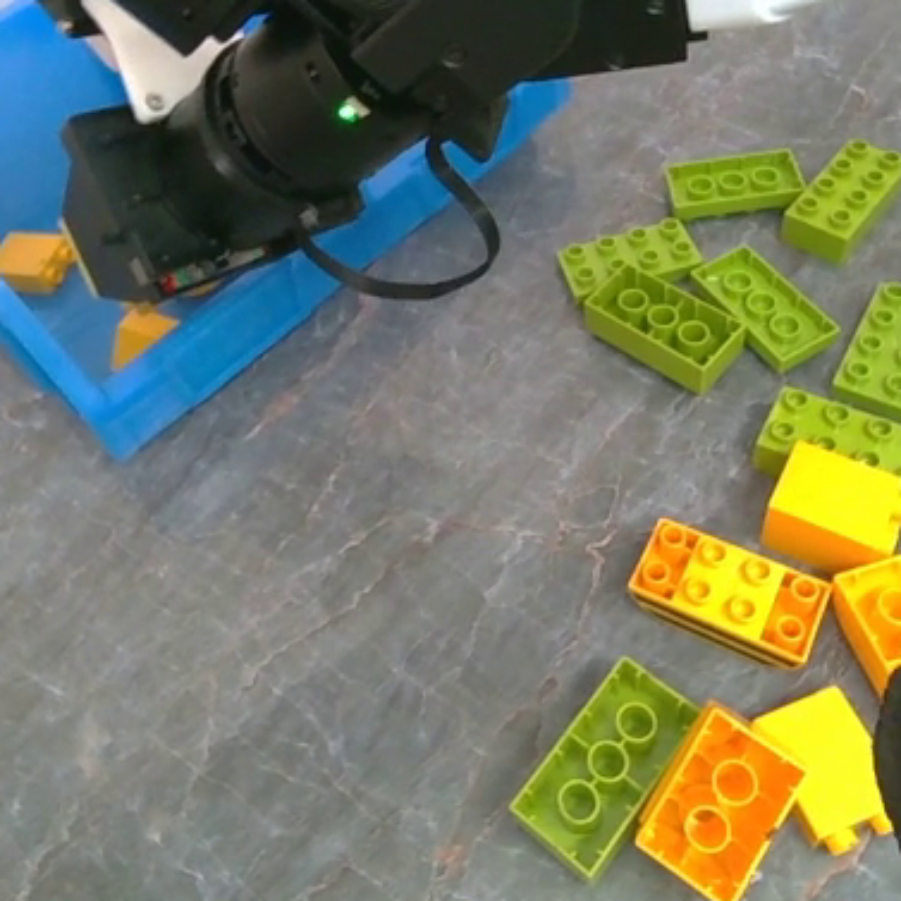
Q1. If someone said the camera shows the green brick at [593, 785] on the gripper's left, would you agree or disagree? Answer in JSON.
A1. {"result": "disagree"}

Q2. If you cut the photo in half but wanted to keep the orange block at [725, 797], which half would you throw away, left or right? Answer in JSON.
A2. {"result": "left"}

